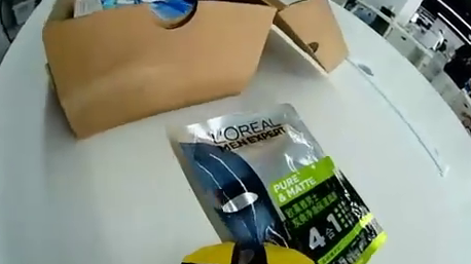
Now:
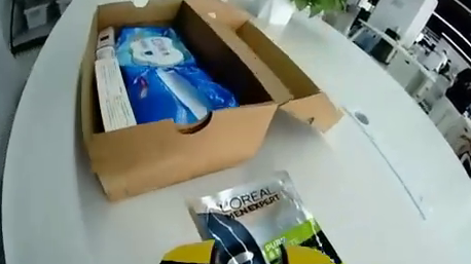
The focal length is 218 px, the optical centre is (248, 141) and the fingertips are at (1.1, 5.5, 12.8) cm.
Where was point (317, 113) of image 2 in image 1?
[321, 37]
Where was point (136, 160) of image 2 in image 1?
[107, 67]
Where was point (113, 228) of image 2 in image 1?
[78, 167]
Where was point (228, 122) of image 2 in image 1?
[218, 19]
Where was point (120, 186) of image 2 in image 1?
[88, 112]
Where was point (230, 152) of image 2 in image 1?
[222, 69]
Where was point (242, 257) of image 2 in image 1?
[241, 200]
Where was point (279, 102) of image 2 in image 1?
[277, 7]
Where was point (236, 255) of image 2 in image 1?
[233, 197]
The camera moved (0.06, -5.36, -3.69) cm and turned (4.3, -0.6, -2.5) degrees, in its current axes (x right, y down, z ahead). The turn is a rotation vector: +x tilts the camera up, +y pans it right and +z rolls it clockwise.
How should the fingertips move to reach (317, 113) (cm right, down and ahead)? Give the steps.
In image 1: (321, 37)
Lens distortion: too large to triangulate
Estimated depth ≈ 23.1 cm
Right of the camera ≈ 7.6 cm
Down from the camera ≈ -3.1 cm
Offset = (right, down, depth) - fingertips = (7.6, -3.1, 23.1) - (1.1, 5.5, 12.8) = (6.5, -8.6, 10.3) cm
Between the fingers? no
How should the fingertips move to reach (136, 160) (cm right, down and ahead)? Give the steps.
In image 1: (107, 67)
Lens distortion: too large to triangulate
Estimated depth ≈ 14.1 cm
Right of the camera ≈ -8.0 cm
Down from the camera ≈ 1.4 cm
Offset = (right, down, depth) - fingertips = (-8.0, 1.4, 14.1) - (1.1, 5.5, 12.8) = (-9.1, -4.1, 1.3) cm
Between the fingers? no
